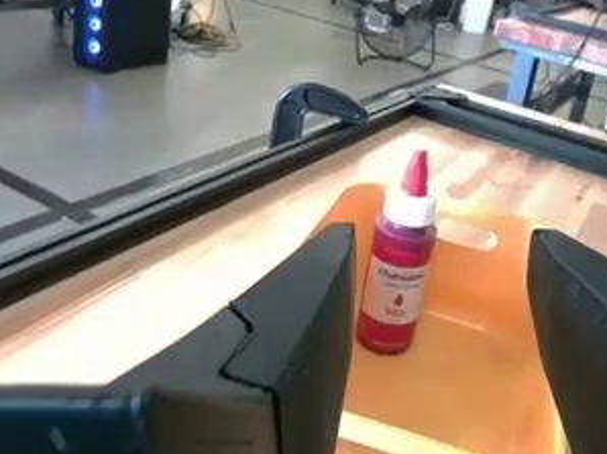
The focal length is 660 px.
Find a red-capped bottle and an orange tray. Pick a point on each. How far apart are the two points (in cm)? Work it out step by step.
Red-capped bottle: at (406, 220), depth ≈ 35.8 cm
Orange tray: at (453, 428), depth ≈ 34.2 cm
Gap across the image ≈ 10.9 cm
Depth gap = 35.8 - 34.2 = 1.6 cm
Straight-line distance = sqrt(gap across the image^2 + depth gap^2) = sqrt(10.9^2 + 1.6^2) = 11.0 cm
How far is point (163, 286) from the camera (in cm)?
41.3
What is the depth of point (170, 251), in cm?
45.2
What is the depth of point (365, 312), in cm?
38.0
